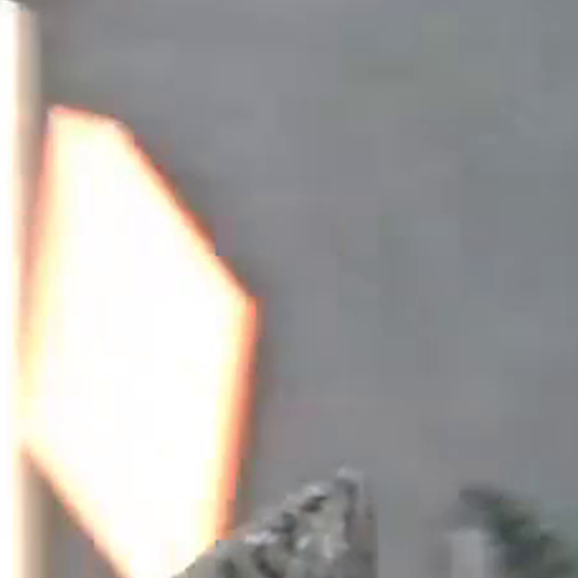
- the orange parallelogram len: 6 cm
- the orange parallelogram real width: 4 cm
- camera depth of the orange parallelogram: 18 cm
